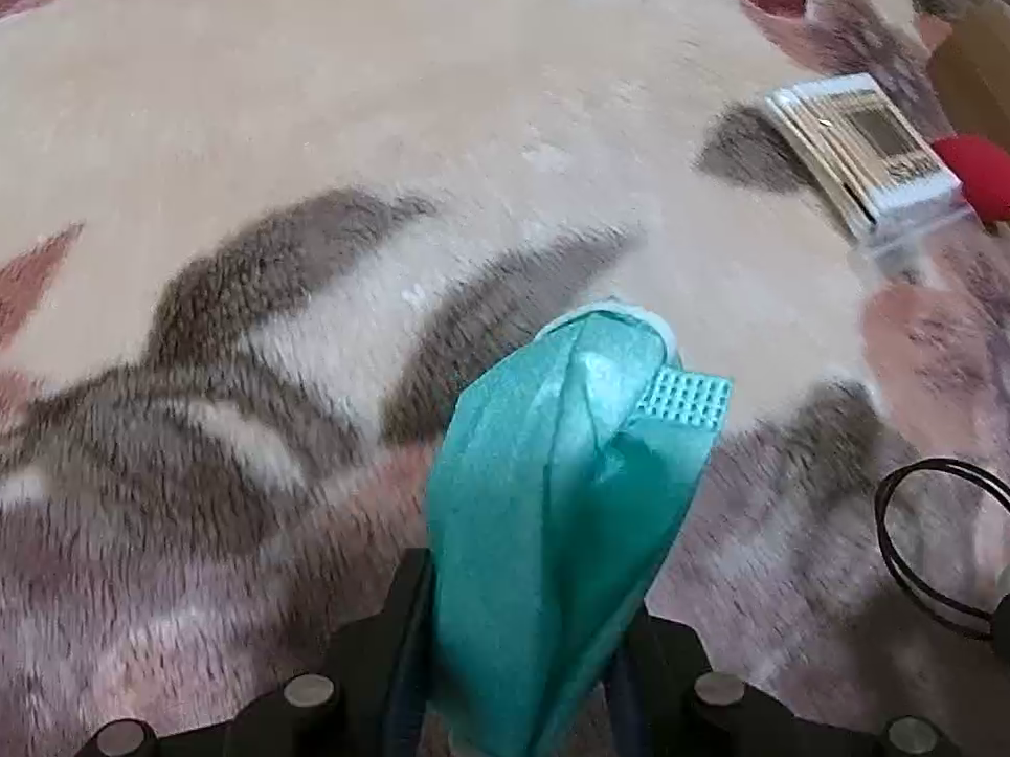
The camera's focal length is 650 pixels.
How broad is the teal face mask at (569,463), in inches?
Approximately 1.5 inches.

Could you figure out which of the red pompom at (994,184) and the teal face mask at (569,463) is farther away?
It would be the red pompom.

